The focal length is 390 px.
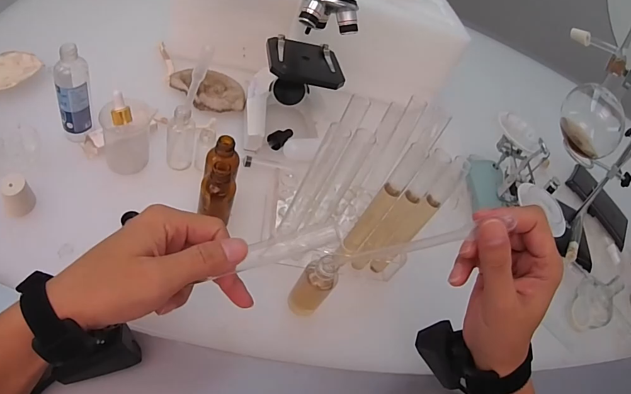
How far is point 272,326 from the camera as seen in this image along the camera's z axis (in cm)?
33.1

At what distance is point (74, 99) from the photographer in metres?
0.329

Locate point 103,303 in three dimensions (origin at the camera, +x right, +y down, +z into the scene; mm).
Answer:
(-117, 63, 190)

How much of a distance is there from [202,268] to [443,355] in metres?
0.214

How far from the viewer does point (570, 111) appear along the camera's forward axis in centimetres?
44.1

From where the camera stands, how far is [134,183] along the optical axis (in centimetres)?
36.7

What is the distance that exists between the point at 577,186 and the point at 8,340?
2.895 ft

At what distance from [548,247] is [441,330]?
0.120m

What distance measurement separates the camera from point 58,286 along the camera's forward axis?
0.189 meters

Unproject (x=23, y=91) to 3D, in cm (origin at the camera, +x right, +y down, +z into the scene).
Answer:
(-35.8, -12.7, 36.5)

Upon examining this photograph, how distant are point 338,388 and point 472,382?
4.57 inches

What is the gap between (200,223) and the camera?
0.250 m

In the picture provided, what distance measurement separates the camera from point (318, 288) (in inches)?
12.21

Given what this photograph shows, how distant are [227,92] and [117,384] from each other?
36.5 cm

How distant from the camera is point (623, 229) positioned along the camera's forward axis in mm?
632

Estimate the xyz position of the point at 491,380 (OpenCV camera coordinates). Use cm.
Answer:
(13.9, 14.1, 25.2)

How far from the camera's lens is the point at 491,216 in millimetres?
233
